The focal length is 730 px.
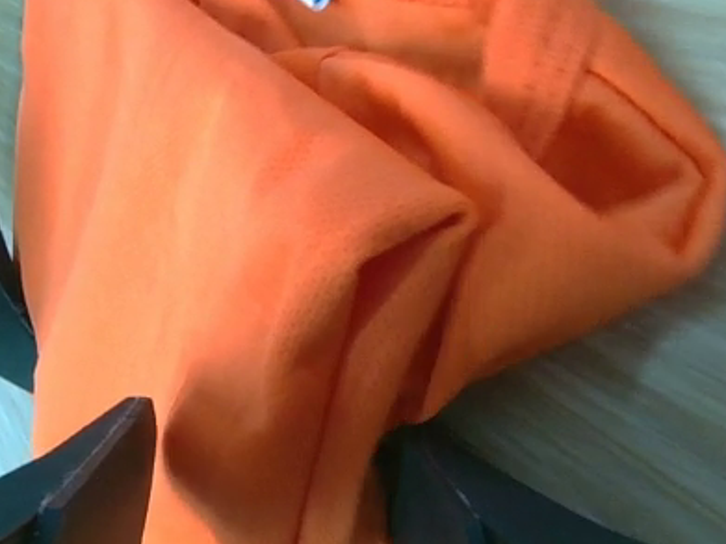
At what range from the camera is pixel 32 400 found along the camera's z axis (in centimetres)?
33.0

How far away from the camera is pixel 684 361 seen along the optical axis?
0.111 m

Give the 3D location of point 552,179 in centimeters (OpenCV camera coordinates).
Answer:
(2.9, -1.4, 11.9)

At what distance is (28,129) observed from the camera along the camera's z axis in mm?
240

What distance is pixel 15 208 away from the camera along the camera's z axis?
0.253m

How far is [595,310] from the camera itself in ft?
0.364

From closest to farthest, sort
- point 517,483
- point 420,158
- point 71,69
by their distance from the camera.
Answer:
point 517,483
point 420,158
point 71,69

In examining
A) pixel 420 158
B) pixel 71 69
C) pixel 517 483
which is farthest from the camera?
pixel 71 69

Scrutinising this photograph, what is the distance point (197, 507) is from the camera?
13.9 cm

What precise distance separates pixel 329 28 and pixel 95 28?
77mm

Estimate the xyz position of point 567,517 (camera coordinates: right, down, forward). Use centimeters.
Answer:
(2.4, 2.9, 8.8)

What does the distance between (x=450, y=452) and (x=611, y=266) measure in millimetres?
36

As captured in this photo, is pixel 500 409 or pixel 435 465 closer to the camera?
pixel 435 465

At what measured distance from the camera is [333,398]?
11.8 cm

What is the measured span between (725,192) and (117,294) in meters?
0.130

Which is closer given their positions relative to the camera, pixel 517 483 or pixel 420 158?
pixel 517 483

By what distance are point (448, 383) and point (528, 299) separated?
19 millimetres

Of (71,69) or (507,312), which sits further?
(71,69)

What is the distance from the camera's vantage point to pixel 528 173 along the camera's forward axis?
0.362ft

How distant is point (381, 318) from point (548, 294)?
0.080 feet

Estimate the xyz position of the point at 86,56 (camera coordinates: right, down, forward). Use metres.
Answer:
(-0.079, -0.062, 0.204)

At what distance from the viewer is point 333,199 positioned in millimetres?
113

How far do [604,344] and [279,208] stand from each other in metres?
0.056
